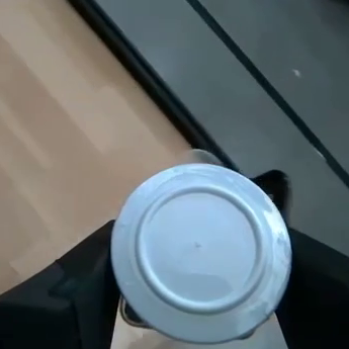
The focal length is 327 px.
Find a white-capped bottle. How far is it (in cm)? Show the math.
Pixel: (200, 251)
Edge pixels: (191, 163), (211, 343)
Size in the image = sqrt((211 - 191)**2 + (343 - 163)**2) = 181 px
Real size ~ 4.6 cm
Distance from the camera = focal length * real size / size in the image = 327 * 4.6 / 181 = 8.3 cm
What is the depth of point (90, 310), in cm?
7.0
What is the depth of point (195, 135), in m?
0.41
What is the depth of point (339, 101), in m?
2.22
